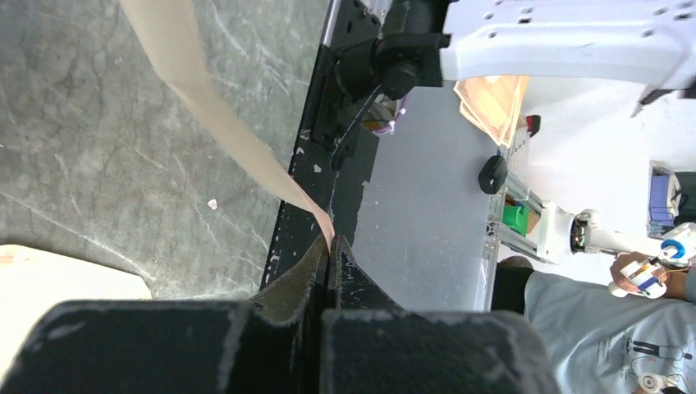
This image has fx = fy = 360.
Measured from the camera, the letter located at 213,89 is 32.9 centimeters away.
The depth at pixel 495,180 is 71.4 centimeters.
Pixel 428,60 lies at roughly 33.2 centimeters from the camera.
Measured point to point, pixel 249,260 and the letter located at 213,89 are 17.0 centimeters apart.
